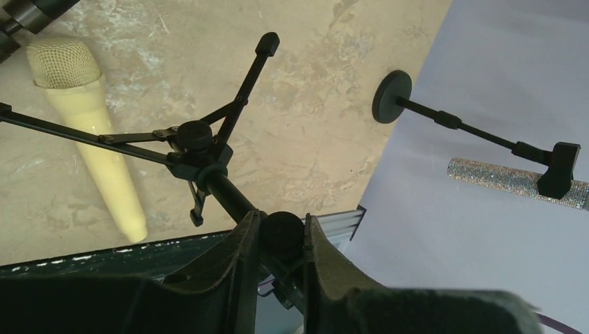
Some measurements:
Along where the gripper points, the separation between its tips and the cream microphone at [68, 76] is 0.130 metres.
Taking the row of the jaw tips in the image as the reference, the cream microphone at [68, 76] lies above it.
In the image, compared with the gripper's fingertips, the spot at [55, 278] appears lower.
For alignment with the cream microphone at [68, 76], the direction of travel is left.
